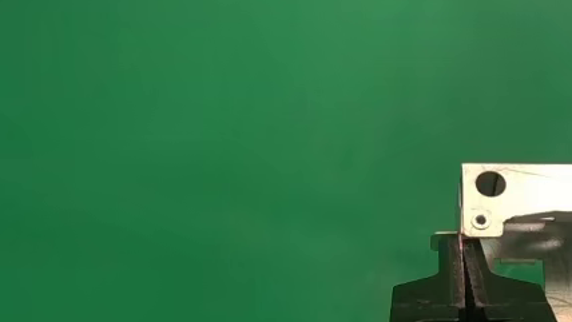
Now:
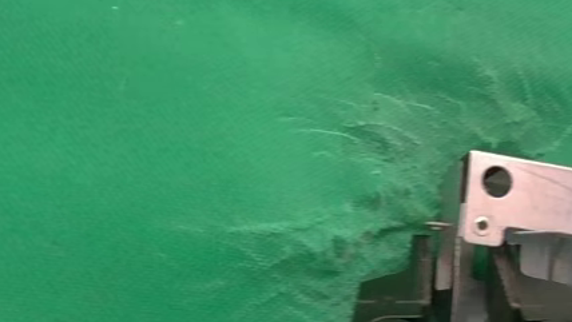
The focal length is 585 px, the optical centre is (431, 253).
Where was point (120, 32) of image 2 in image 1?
[203, 214]
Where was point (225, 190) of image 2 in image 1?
[263, 305]
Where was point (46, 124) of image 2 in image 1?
[161, 271]
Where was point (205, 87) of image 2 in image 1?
[251, 244]
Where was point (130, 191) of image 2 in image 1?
[208, 308]
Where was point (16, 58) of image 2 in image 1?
[145, 233]
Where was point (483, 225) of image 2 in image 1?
moved
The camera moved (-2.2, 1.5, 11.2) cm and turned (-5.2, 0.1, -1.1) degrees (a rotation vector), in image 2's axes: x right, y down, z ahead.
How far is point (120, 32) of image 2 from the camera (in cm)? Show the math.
In image 1: (203, 214)
Lens distortion: small
With the camera's turn undone = (203, 214) rotated by (5.2, -0.1, 1.1) degrees = (201, 156)
Parallax in y = 156 - 32 = 124 px
Pixels from centre = 156 - 253 = -97 px
Depth = (focal length * move down - pixels from centre * move ahead) / parallax = (585 * 1.5 - (-97) * 11.2) / 124 = (877.5 - (-1086.4)) / 124 = 1963.9 / 124 = 15.8 cm
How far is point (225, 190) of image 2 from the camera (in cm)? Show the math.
In image 1: (263, 305)
Lens distortion: small
With the camera's turn undone = (263, 305) rotated by (5.2, -0.1, 1.1) degrees = (262, 249)
Parallax in y = 249 - 190 = 59 px
Pixels from centre = 249 - 253 = -4 px
Depth = (focal length * move down - pixels from centre * move ahead) / parallax = (585 * 1.5 - (-4) * 11.2) / 59 = (877.5 - (-44.8)) / 59 = 922.3 / 59 = 15.6 cm
